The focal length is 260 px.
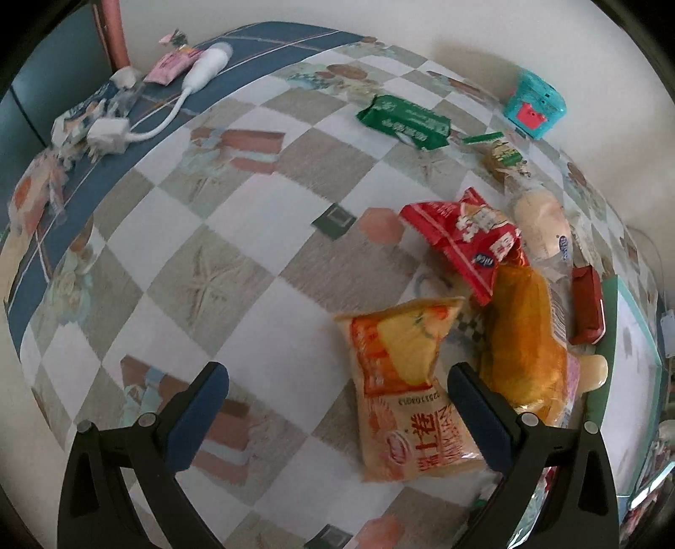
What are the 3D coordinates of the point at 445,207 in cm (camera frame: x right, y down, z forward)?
(6.4, -4.8, 13.6)

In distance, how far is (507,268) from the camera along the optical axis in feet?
0.431

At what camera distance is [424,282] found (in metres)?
0.158

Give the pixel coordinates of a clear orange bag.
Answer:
(522, 341)

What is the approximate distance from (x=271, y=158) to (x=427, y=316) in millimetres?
159

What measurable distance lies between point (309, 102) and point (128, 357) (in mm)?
264

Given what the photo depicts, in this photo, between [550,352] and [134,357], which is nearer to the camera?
[550,352]

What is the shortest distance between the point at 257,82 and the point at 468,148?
0.244 m

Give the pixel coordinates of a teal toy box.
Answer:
(534,110)

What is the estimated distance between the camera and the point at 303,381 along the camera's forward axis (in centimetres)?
13.2

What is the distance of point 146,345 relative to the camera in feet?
0.411

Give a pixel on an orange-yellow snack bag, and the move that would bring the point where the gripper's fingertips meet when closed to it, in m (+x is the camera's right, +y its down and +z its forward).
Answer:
[405,393], offset (0.032, 0.013, -0.020)

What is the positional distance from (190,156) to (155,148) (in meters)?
0.053

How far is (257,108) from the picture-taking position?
197 millimetres

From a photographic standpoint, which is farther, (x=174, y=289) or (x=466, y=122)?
(x=466, y=122)

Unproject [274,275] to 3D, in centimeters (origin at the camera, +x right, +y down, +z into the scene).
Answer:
(-3.6, -0.9, 14.9)

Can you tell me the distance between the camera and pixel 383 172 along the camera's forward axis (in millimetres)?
184

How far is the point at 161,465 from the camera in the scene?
4.3cm

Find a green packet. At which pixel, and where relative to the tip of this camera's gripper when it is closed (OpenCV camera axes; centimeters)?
(405,122), offset (5.8, -17.5, 4.8)

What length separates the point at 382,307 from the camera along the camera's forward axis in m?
0.150

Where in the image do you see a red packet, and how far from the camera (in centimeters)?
(468, 241), 12.9 centimeters

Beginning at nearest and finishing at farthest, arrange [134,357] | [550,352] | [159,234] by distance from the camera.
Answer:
[550,352] < [134,357] < [159,234]
